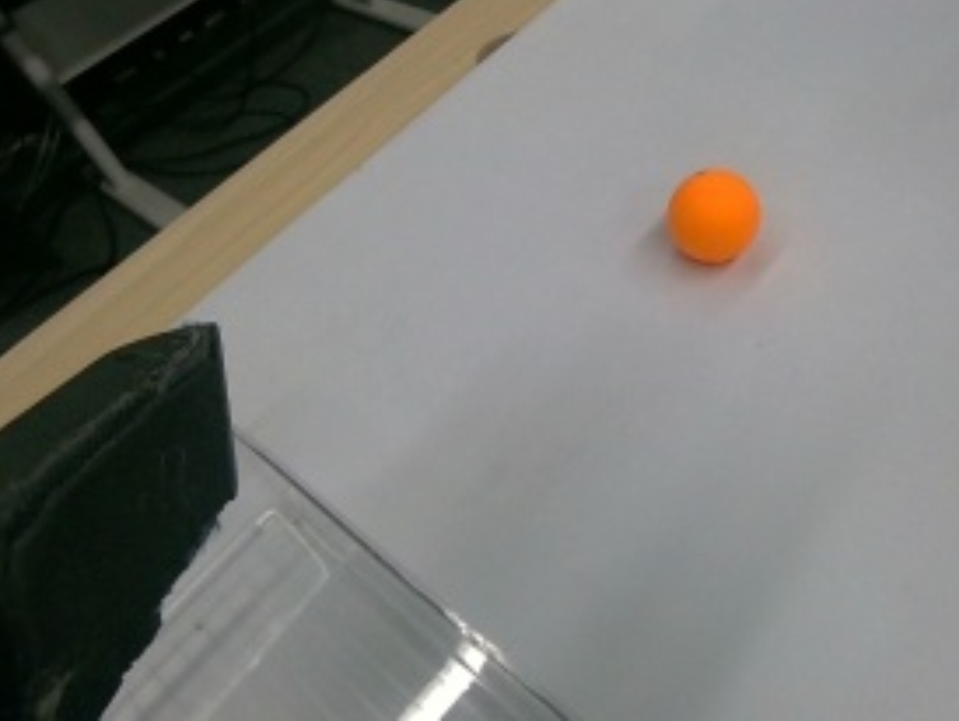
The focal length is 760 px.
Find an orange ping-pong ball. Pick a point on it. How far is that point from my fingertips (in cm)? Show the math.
Where the fingertips would meet: at (600, 351), depth: about 11.4 cm
Orange ping-pong ball: at (712, 204), depth: about 32.1 cm
Forward = object depth - fingertip depth = 32.1 - 11.4 = 20.7 cm
Right of the fingertips: about 6.5 cm
Down from the fingertips: about -4.8 cm
Straight-line distance = sqrt(forward^2 + right^2 + down^2) = sqrt(20.7^2 + 6.5^2 + (-4.8)^2) = 22.2 cm
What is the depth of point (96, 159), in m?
1.55
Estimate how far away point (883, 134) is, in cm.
37.9
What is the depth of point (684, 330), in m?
0.33
